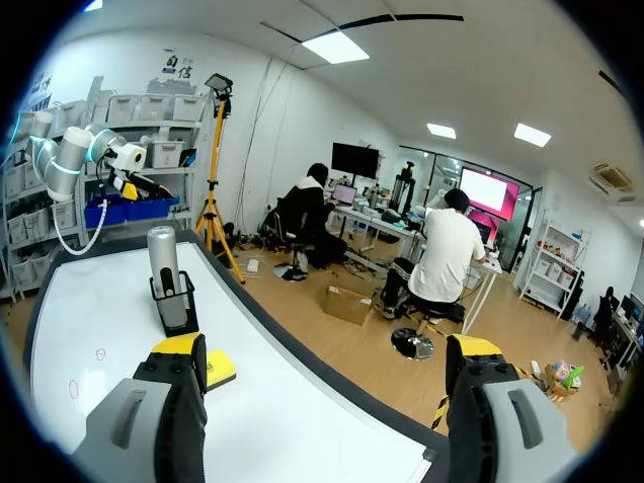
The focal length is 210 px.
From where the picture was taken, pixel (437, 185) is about 493.9 centimeters away.
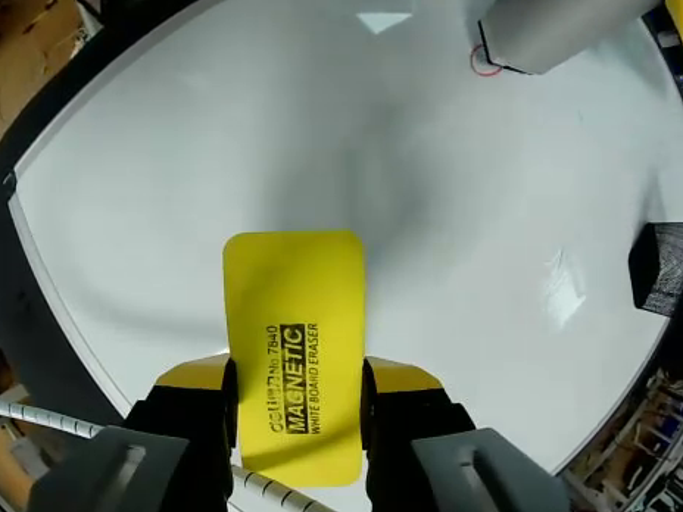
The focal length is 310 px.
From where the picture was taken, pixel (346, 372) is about 10.5 centimeters away.
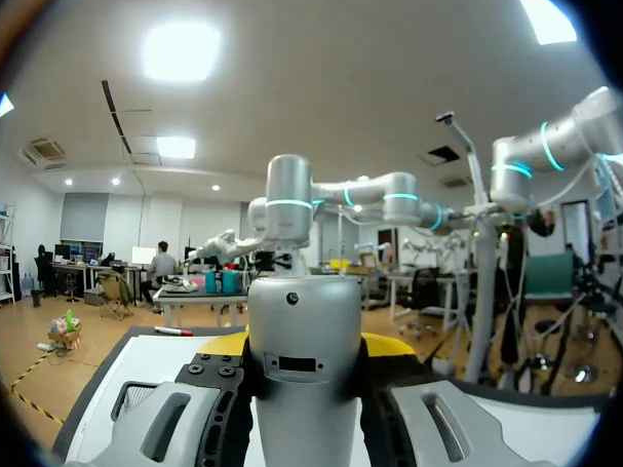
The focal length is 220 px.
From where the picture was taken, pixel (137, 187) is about 359.4 centimeters away.
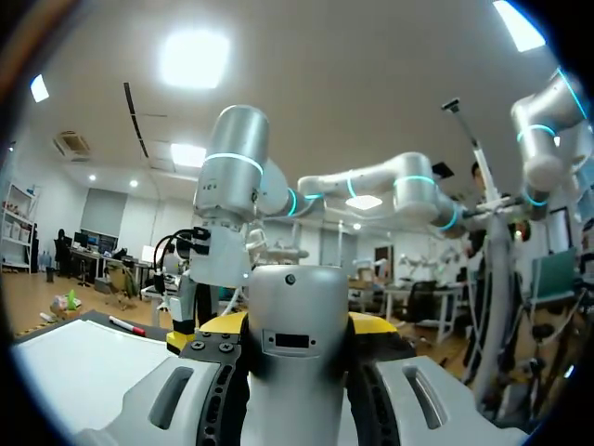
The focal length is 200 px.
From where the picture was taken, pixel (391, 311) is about 285.9 centimeters away.
